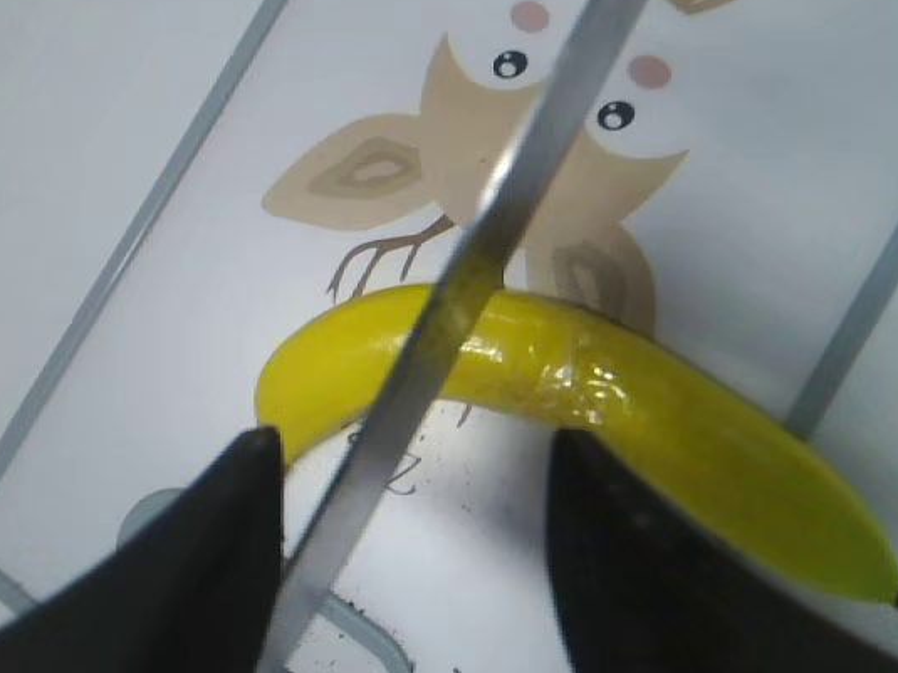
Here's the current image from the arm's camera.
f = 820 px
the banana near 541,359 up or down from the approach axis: down
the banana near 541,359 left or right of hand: right
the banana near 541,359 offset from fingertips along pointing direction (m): 0.11
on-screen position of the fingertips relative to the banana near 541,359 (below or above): below
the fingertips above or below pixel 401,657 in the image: above
